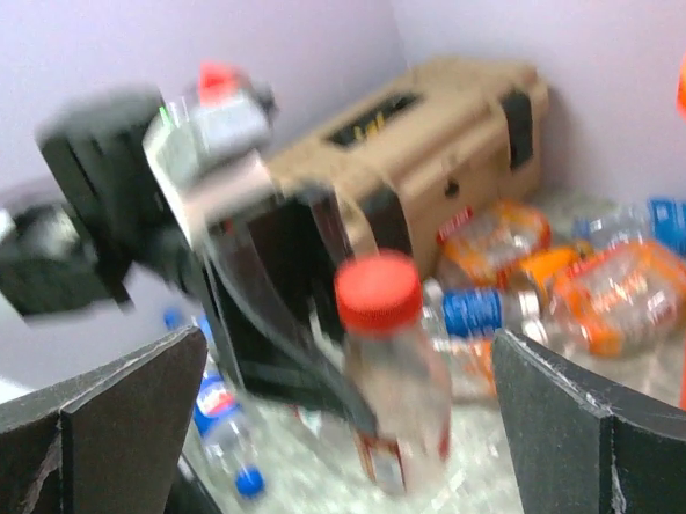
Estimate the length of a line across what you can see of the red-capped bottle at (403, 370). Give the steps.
True size ≈ 4.7 cm
Edge pixels: (351, 379), (444, 364)
Apparent size = √((444 - 351)² + (379 - 364)²) = 94 px
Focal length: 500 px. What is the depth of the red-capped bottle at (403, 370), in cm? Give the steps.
Distance from the camera = focal length × true size / apparent size = 500 × 4.7 / 94 = 25.0 cm
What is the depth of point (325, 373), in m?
0.25
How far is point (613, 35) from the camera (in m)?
0.64
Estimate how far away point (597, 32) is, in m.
0.65
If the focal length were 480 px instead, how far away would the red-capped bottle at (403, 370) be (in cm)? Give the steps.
Distance from the camera = focal length × true size / apparent size = 480 × 4.7 / 94 = 24.0 cm
